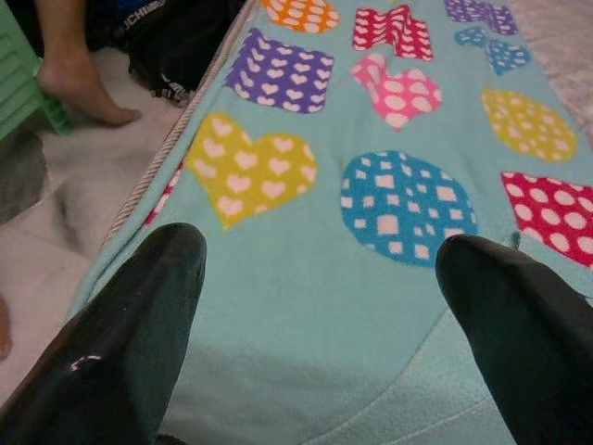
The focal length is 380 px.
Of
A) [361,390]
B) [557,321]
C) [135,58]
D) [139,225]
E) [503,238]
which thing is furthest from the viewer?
[135,58]

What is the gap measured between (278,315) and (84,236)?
0.64 metres

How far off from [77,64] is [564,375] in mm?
951

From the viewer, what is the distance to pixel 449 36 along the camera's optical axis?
23.85 inches

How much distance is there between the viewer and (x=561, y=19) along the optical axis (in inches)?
31.18

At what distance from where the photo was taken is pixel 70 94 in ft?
2.59

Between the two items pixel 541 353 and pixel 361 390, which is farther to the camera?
pixel 361 390

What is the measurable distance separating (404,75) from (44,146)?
31.46 inches

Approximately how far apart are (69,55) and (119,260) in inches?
28.22

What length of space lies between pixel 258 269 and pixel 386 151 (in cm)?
19.5

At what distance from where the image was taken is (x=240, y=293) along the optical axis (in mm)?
261

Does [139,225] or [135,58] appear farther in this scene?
[135,58]

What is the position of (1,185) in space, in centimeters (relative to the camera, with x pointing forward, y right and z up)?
(77.3, -61.6, 7.4)

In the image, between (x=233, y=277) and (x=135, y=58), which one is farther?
(x=135, y=58)

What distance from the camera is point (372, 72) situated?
0.47 m

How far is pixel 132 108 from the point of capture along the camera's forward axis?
0.97 meters

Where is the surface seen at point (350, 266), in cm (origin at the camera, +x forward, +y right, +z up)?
(29.3, 3.9, -3.5)

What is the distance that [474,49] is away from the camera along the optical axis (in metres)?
0.59

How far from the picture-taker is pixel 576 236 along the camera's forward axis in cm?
35.9

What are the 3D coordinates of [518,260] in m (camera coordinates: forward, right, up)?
(0.079, 0.046, -0.008)

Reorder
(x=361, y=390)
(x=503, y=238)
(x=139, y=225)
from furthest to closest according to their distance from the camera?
(x=503, y=238) → (x=139, y=225) → (x=361, y=390)

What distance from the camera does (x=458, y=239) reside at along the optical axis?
0.318 feet

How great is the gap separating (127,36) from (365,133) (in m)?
0.95
